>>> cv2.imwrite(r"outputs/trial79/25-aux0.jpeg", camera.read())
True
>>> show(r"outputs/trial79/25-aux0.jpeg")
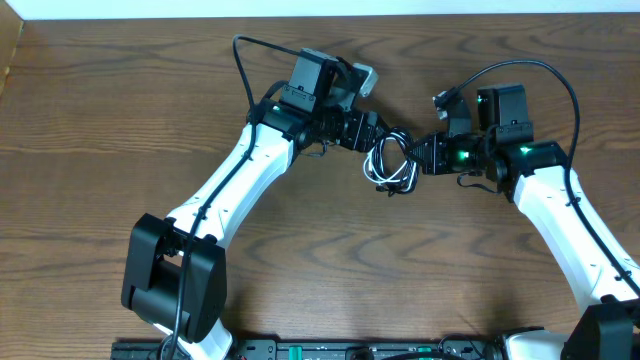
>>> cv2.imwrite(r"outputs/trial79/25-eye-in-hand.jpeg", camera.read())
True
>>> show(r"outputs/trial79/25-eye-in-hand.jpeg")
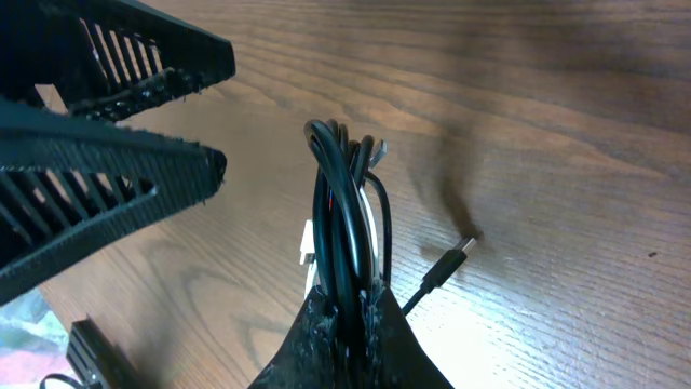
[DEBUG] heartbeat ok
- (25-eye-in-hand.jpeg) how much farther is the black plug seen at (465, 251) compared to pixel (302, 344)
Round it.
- 16 centimetres
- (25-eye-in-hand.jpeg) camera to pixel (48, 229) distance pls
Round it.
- 9 centimetres
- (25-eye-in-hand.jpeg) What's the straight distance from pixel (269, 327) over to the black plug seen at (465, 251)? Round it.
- 20 centimetres
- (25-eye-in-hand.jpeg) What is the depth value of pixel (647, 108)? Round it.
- 18 centimetres
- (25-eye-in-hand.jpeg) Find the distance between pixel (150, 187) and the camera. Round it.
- 9 centimetres
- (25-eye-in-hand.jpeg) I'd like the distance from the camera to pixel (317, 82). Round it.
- 31 centimetres
